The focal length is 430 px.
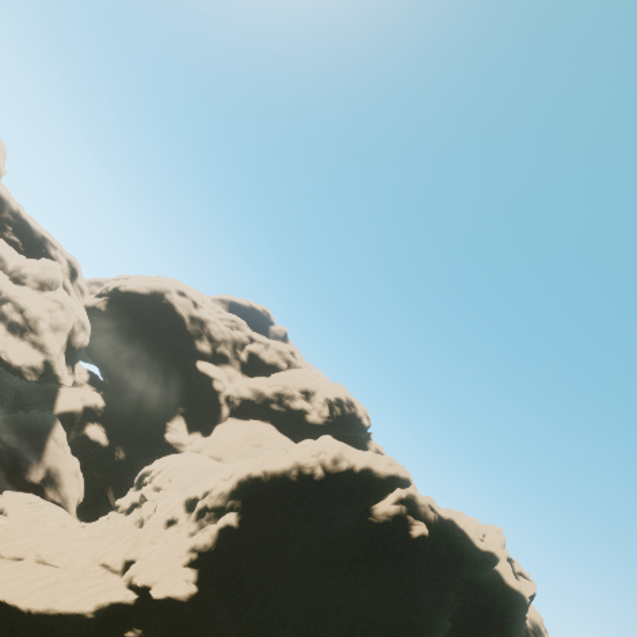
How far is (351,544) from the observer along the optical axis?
118 feet

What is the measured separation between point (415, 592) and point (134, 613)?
21.7 meters

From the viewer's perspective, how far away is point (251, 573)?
36.4 meters

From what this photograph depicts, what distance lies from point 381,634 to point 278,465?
593 inches

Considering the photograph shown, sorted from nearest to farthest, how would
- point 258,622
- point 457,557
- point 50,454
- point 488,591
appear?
point 258,622, point 457,557, point 488,591, point 50,454

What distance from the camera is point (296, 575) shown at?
121 ft

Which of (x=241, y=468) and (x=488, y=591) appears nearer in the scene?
(x=241, y=468)

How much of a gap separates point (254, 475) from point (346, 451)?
8539mm

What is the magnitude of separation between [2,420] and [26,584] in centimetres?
5798

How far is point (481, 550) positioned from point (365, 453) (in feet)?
43.7

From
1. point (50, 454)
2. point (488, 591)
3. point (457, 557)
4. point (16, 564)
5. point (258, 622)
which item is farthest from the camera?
point (50, 454)

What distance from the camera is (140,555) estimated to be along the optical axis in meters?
37.1

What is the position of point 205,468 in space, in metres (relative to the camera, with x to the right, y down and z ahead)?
(-15.76, 20.22, 59.03)

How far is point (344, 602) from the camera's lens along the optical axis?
120 ft

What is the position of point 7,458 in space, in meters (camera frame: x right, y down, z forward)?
(-51.51, 23.00, 68.52)

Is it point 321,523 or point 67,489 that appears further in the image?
point 67,489

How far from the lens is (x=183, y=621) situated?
110ft

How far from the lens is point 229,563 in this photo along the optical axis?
36.2m

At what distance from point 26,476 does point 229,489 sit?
48.4 meters

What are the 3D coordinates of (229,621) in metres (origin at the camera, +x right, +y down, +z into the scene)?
(-7.31, 23.99, 35.38)

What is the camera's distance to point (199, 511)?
134ft

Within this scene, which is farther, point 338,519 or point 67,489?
point 67,489

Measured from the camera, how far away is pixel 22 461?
67434 mm
